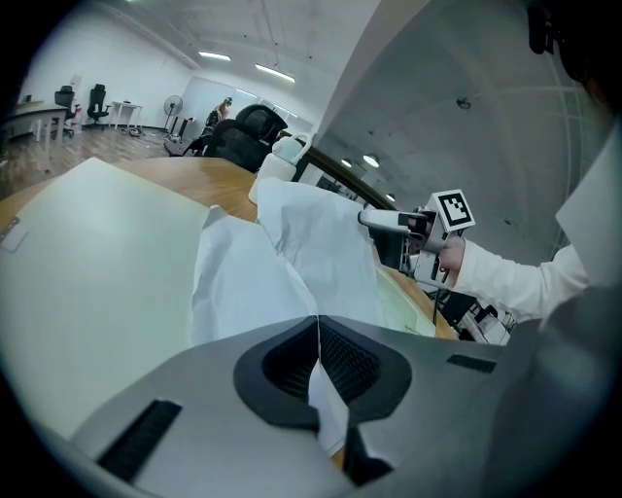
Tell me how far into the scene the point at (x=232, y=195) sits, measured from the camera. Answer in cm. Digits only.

32.0

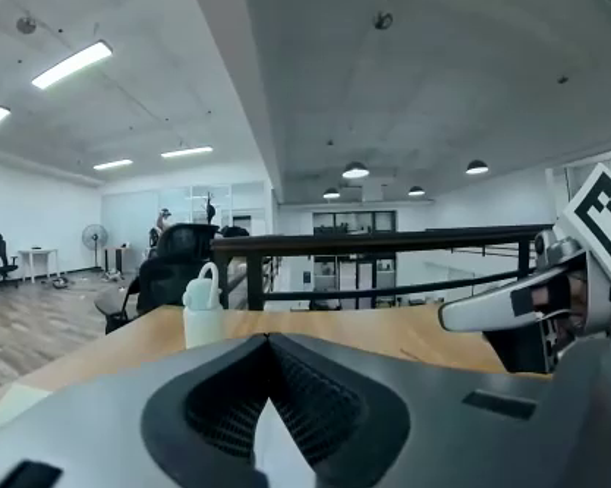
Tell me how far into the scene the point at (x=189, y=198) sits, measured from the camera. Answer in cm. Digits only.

476.1

